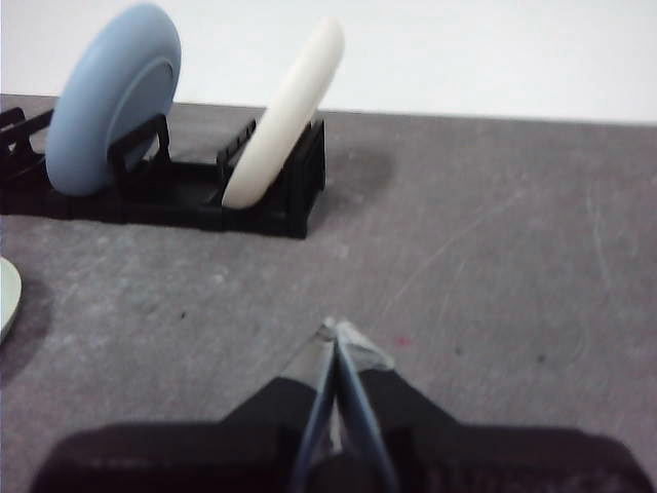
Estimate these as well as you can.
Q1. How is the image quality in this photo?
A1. The photo is somewhat soft and grainy, with the gripper at the bottom looking blurry.

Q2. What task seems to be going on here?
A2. It looks like plates are being placed into or taken out of a black rack.

Q3. I wonder if the spot at [381, 93] is further away from the camera than the spot at [117, 40]. (Y/N)
A3. Y

Q4. distance from camera to the spot at [549, 90] (inches)? Tell me briefly.
A4. Depth: 27.5 in.

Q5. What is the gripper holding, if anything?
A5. Nothing, it seems to be empty.

Q6. depth check: the spot at [41, 386] vs the beige plate seen at [288, 114], which is farther
Tell me briefly.
A6. The beige plate seen at [288, 114] is further.

Q7. What depth would a depth sensor at the camera report for the spot at [166, 317] (inches)? Tell me briefly.
A7. I'd estimate 13.2 in.

